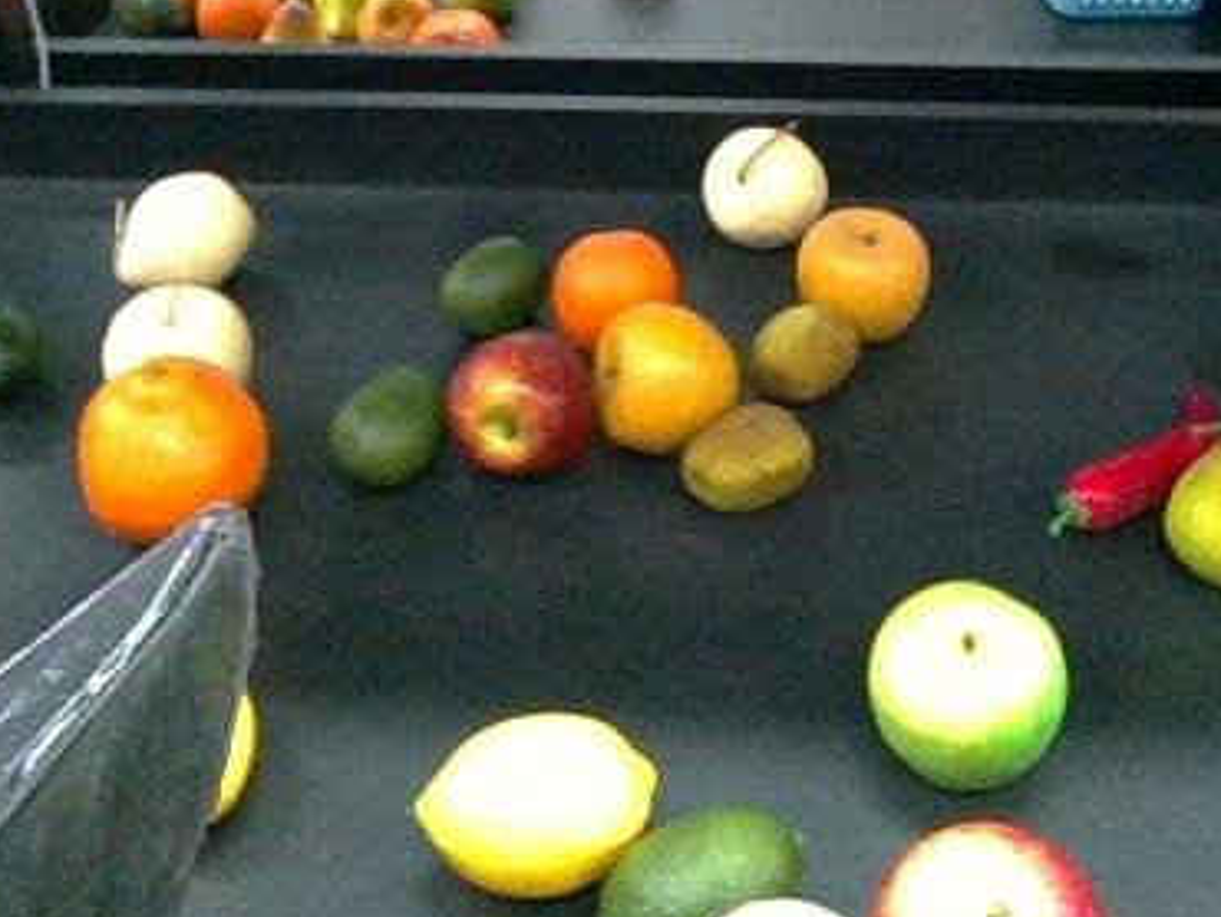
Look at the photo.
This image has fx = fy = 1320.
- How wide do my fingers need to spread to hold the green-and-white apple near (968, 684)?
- 84 mm
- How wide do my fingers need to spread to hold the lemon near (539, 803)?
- 79 mm
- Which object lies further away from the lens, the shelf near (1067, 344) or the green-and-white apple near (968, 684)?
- The shelf, it's more distant.
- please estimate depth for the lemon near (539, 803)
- Roughly 502 mm from the viewpoint.
